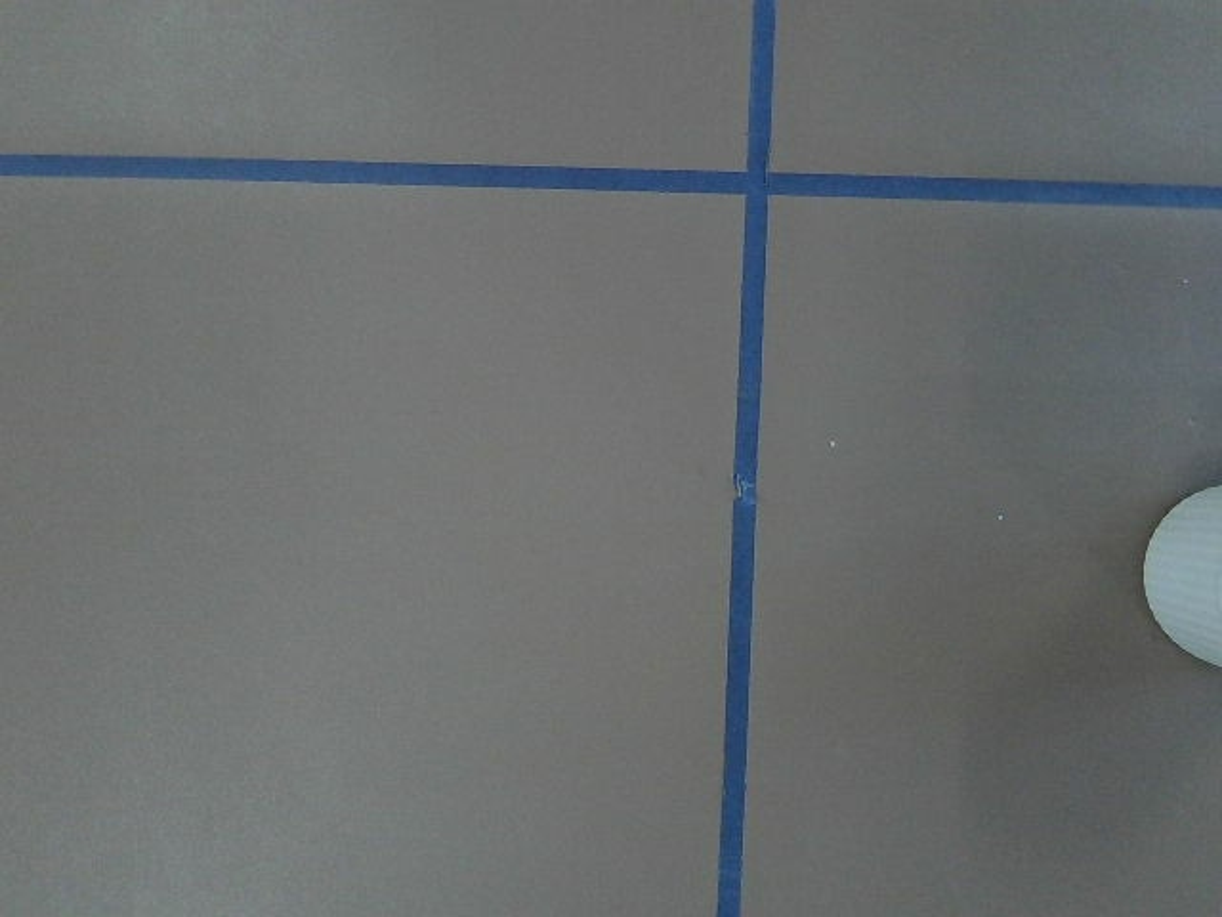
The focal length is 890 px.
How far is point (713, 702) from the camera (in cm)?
38.7
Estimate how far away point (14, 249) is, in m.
0.403
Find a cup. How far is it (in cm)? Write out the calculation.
Pixel: (1192, 597)
Edge pixels: (1181, 501), (1181, 648)
Apparent size = 648 − 501 = 147 px
Physical size ≈ 6.1 cm
Distance = focal length × physical size ÷ apparent size = 890 × 6.1 ÷ 147 = 36.9 cm
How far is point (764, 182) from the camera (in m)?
0.390
